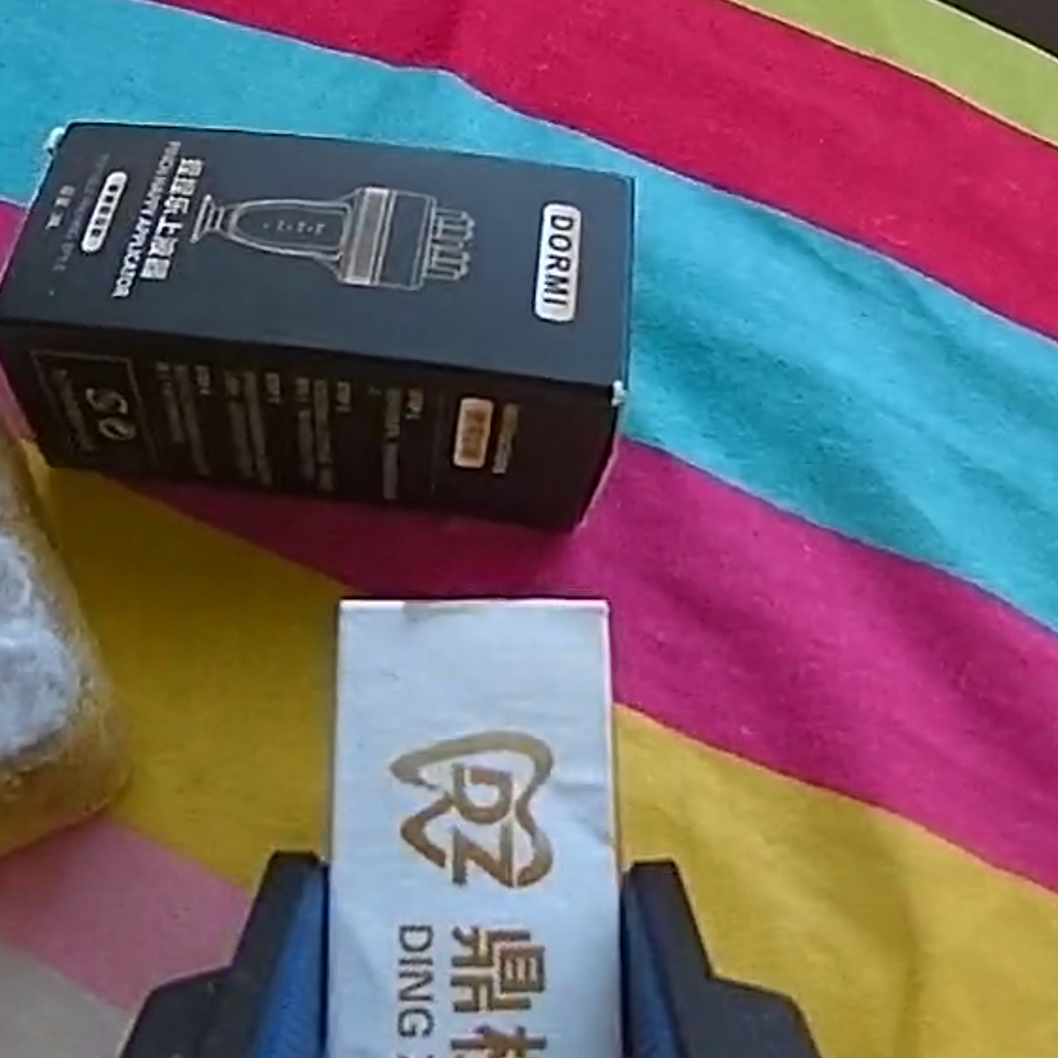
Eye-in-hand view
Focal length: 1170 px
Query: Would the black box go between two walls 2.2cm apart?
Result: no
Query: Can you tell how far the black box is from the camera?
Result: 14.0cm
